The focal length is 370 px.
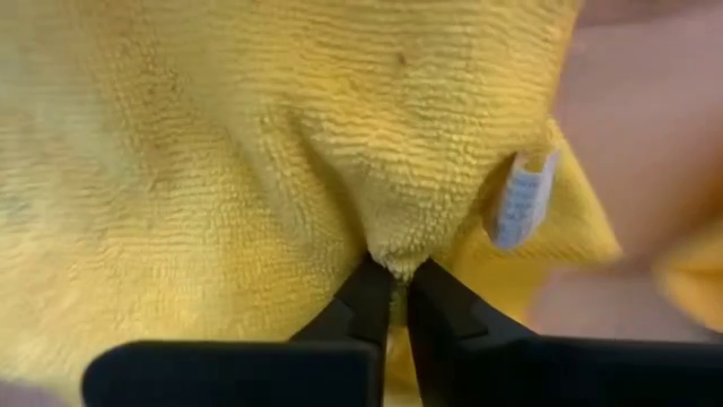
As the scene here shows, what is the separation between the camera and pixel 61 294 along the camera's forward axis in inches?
4.39

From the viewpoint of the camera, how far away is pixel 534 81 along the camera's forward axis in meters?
0.090

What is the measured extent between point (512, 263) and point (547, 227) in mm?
16

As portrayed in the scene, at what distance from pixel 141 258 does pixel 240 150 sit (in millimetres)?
46

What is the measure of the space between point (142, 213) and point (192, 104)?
36 millimetres

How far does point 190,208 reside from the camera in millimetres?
104

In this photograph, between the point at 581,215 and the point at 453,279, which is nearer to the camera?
the point at 453,279

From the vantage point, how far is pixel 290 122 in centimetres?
9.0

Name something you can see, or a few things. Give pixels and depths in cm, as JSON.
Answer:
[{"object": "white label", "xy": [522, 201], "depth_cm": 9.3}, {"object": "yellow towel", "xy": [395, 259], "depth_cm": 9.6}]

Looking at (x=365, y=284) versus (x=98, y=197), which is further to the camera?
(x=98, y=197)

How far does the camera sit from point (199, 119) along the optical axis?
0.316 feet

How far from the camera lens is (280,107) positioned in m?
0.088

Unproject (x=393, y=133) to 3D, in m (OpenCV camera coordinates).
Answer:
(0.007, -0.018, 0.088)

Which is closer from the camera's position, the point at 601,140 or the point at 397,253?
the point at 397,253

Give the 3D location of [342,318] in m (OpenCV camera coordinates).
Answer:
(-0.004, 0.020, 0.066)

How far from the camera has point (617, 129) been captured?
120 millimetres

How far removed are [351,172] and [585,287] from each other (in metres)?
0.117

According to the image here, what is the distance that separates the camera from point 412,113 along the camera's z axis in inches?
3.50
